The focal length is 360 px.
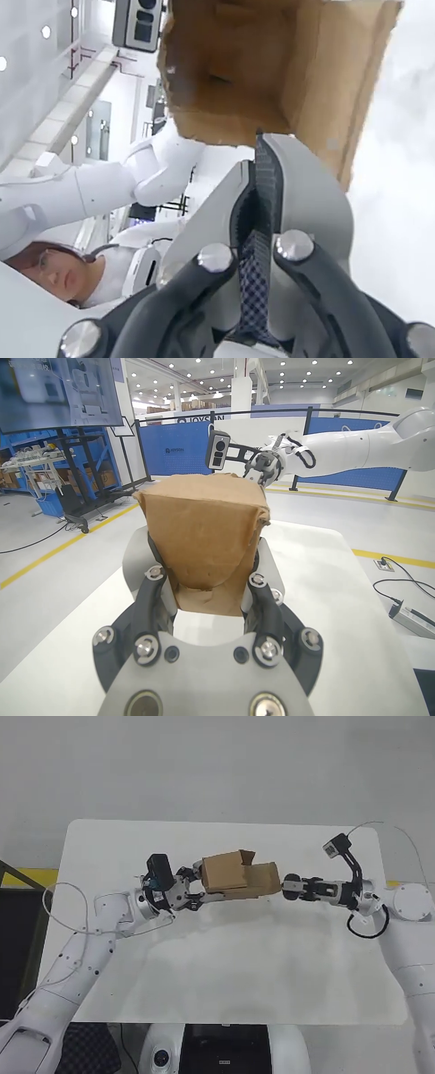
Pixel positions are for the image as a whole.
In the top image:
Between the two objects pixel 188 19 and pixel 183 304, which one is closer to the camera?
pixel 183 304

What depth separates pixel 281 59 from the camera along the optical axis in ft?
0.718

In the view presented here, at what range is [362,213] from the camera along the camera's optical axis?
416mm

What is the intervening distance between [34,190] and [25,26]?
593.8cm

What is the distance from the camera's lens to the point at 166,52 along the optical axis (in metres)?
0.203

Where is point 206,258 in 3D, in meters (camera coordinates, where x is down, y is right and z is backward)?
(0.019, -0.003, -0.087)

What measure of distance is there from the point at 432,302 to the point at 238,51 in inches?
10.59

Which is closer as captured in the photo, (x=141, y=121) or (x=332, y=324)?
(x=332, y=324)

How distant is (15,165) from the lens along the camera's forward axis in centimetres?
558.5

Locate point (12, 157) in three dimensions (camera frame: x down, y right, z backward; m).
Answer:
(-0.340, -3.120, -5.683)

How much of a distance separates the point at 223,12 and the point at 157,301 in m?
0.179

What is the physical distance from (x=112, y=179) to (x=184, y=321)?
549mm

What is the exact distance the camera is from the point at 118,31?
324mm

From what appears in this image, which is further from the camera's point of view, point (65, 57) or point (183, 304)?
point (65, 57)

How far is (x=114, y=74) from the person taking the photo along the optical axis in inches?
243.72

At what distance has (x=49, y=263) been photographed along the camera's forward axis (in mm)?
949

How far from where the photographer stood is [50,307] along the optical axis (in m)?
0.480
